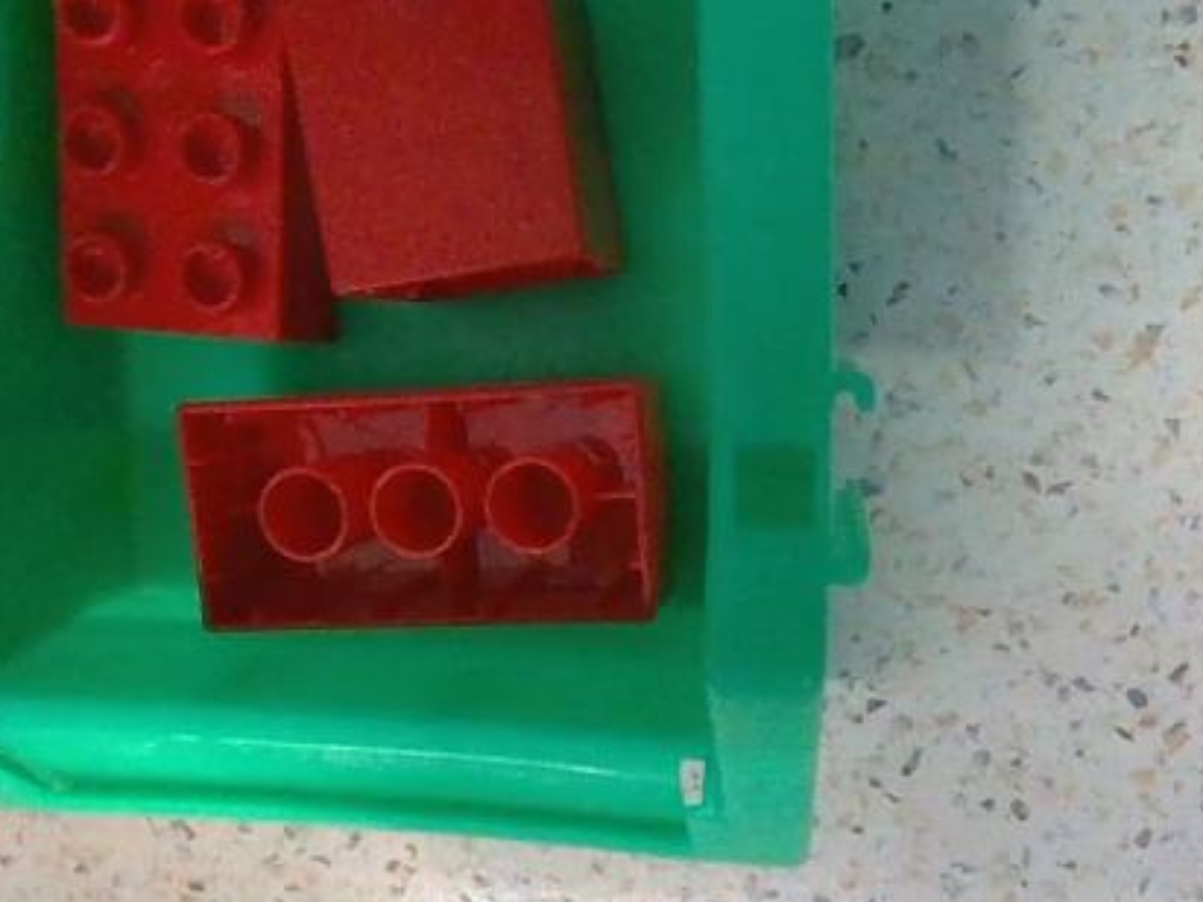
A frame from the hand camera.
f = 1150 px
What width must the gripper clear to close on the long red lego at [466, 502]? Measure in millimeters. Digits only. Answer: 31
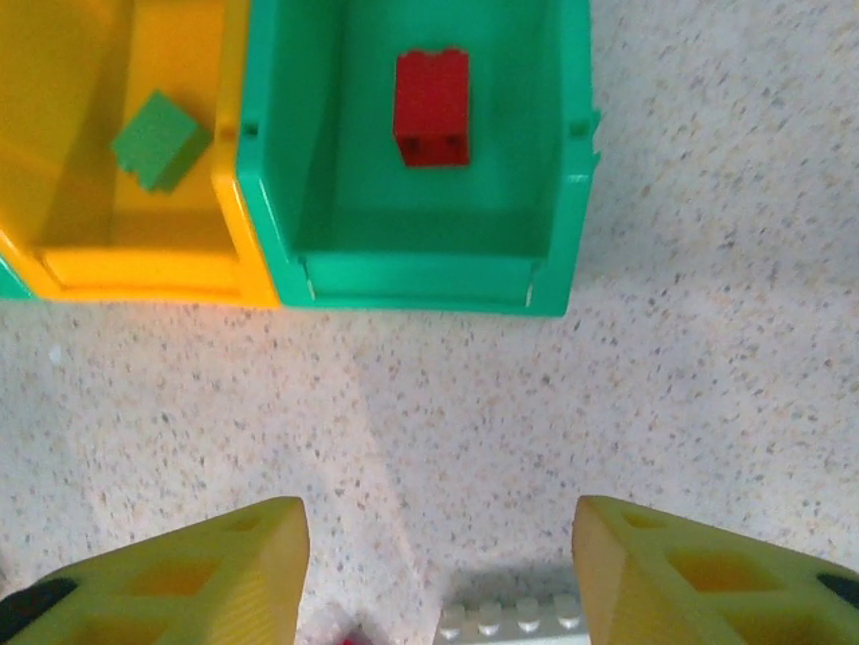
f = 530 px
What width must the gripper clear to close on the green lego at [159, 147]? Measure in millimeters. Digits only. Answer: 35
